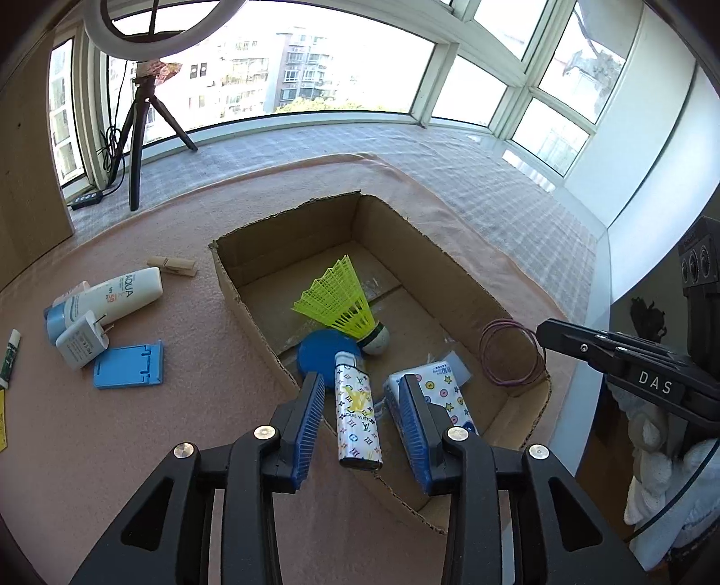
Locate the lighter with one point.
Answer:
[358, 416]

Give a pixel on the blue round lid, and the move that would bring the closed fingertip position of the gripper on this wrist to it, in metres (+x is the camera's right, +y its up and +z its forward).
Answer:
[322, 356], offset (-0.030, -0.003, 0.078)

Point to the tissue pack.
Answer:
(439, 396)

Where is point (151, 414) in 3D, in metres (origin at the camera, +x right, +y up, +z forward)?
(-0.164, -0.084, 0.158)

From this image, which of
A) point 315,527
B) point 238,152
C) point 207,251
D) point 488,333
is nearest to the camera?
point 315,527

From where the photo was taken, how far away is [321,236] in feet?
0.910

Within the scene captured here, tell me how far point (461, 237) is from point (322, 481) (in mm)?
360

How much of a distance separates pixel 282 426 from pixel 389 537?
0.157m

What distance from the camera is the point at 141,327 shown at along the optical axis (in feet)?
0.635

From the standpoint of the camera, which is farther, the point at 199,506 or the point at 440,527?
the point at 440,527

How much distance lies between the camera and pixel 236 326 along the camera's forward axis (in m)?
0.223

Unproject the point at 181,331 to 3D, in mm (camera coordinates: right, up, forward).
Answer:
(-158, -22, 205)

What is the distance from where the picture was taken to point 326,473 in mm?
173

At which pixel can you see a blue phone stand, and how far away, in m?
(128, 367), 0.167 m

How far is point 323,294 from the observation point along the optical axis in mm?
203

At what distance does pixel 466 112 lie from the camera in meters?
0.951

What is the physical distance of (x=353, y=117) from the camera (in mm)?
613

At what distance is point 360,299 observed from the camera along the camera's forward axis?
0.220 meters

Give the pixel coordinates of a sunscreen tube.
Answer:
(113, 297)

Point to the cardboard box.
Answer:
(252, 311)

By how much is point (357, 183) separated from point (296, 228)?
0.689 feet

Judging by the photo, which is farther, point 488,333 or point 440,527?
point 488,333

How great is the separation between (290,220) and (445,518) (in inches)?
10.35
